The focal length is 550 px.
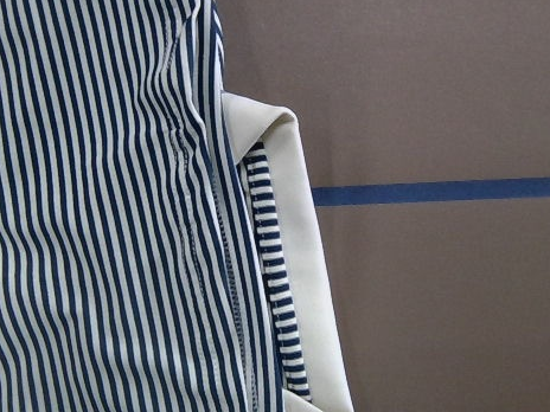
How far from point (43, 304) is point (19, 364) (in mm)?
35

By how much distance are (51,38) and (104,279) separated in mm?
122

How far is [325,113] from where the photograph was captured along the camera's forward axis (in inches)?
11.14

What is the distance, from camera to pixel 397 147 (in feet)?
0.928

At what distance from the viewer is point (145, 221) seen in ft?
0.875

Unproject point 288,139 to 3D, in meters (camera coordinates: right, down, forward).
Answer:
(0.007, -0.033, 0.271)

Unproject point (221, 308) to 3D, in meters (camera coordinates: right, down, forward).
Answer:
(-0.026, 0.049, 0.262)

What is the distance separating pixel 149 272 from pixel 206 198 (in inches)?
1.83

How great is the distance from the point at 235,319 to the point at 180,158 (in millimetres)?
82

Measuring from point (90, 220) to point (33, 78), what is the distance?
0.076 m

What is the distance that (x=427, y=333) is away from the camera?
0.919ft

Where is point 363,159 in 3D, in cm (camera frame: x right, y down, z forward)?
(4.5, -2.4, 28.3)

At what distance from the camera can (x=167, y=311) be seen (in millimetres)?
265

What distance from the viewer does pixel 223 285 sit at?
262 mm

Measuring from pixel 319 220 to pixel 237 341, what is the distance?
0.240 feet

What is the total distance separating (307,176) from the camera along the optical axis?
0.273m

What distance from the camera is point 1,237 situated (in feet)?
0.889

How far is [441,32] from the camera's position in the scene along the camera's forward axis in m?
0.285
